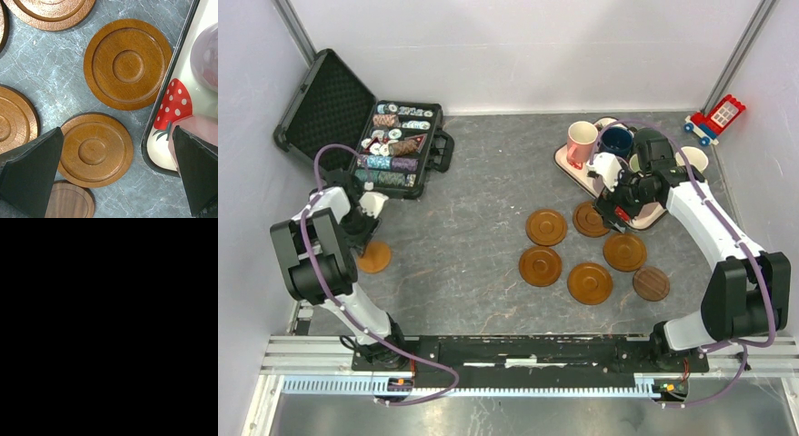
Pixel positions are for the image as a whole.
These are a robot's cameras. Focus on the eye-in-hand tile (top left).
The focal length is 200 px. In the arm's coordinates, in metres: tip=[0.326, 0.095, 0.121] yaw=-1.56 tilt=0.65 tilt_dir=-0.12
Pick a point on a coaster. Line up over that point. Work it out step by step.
Coaster: at (95, 150)
Going straight down, the gripper lands at: (110, 103)
Offset right in the image ≈ -0.021 m
Offset up in the image ≈ -0.067 m
Image right, in the arm's axes = (cos(yaw), sin(yaw)) = (cos(-1.56), sin(-1.56)) = (0.011, -1.000)
Image up, in the arm's axes = (-sin(yaw), cos(yaw)) = (1.000, 0.011)
Move = offset right * image right + offset up * image up = -0.021 * (0.011, -1.000) + (-0.067) * (1.000, 0.011) = (-0.067, 0.020) m
Target = tip + move = (0.326, 0.095) + (-0.067, 0.020) = (0.259, 0.115) m
Length of the move = sqrt((-0.067)^2 + 0.020^2) = 0.070 m
Already lined up (within 0.02 m)? 0.070 >= 0.02, so no
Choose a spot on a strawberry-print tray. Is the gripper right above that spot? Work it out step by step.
Strawberry-print tray: at (174, 104)
Going straight down, the gripper lands at: (110, 103)
Offset right in the image ≈ 0.086 m
Offset up in the image ≈ -0.005 m
Image right, in the arm's axes = (cos(yaw), sin(yaw)) = (cos(-1.56), sin(-1.56)) = (0.011, -1.000)
Image up, in the arm's axes = (-sin(yaw), cos(yaw)) = (1.000, 0.011)
Move = offset right * image right + offset up * image up = 0.086 * (0.011, -1.000) + (-0.005) * (1.000, 0.011) = (-0.004, -0.086) m
Target = tip + move = (0.326, 0.095) + (-0.004, -0.086) = (0.322, 0.009) m
Length of the move = sqrt((-0.004)^2 + (-0.086)^2) = 0.086 m
Lined up (within 0.02 m)? 0.086 >= 0.02, so no
